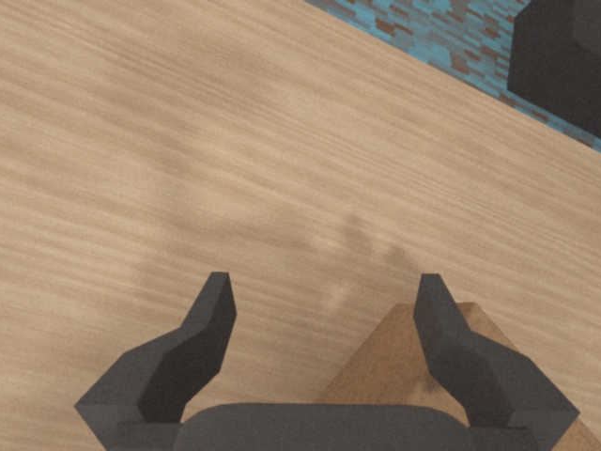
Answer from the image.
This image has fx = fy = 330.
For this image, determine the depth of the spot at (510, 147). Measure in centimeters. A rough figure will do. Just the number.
23

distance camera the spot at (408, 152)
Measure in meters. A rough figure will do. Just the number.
0.20

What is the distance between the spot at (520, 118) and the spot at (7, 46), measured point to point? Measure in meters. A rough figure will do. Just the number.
0.31

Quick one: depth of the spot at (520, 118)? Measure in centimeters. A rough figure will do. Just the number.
24

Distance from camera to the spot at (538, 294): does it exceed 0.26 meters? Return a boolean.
False

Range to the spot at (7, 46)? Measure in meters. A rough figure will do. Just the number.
0.16

